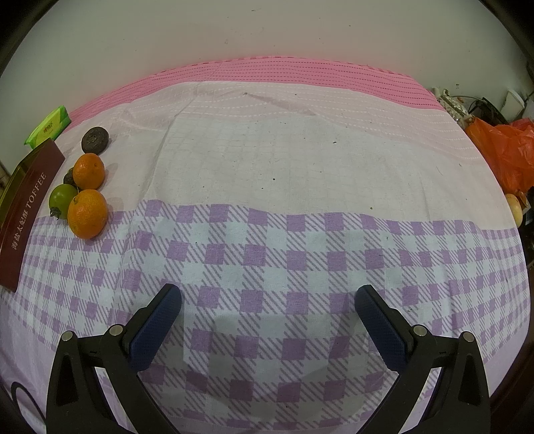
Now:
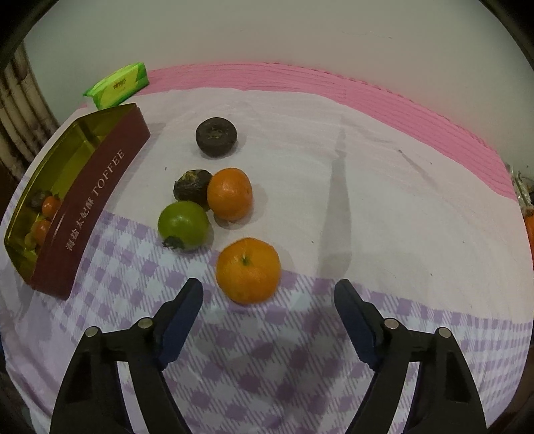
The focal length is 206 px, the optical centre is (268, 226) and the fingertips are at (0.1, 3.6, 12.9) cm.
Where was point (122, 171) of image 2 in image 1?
[46, 188]
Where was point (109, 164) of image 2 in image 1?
[36, 184]
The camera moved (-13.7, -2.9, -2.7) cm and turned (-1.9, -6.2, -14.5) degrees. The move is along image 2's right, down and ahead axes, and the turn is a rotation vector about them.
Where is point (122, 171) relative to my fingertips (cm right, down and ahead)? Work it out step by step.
Match in image 1: (46, 188)
Lens distortion: too large to triangulate
Estimated depth ~ 17.7 cm
Right of the camera ~ -15.8 cm
Down from the camera ~ -6.0 cm
From the fingertips = (right, down, depth) - fingertips = (-15.8, -6.0, 17.7) - (0.1, 3.6, 12.9) = (-15.9, -9.6, 4.8) cm
If I closed now, would that point be between the fingertips? no
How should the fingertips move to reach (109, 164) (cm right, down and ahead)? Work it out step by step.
Match in image 1: (36, 184)
Lens distortion: too large to triangulate
Estimated depth ~ 16.0 cm
Right of the camera ~ -16.5 cm
Down from the camera ~ -6.4 cm
From the fingertips = (right, down, depth) - fingertips = (-16.5, -6.4, 16.0) - (0.1, 3.6, 12.9) = (-16.6, -10.0, 3.1) cm
If I closed now, would that point be between the fingertips? no
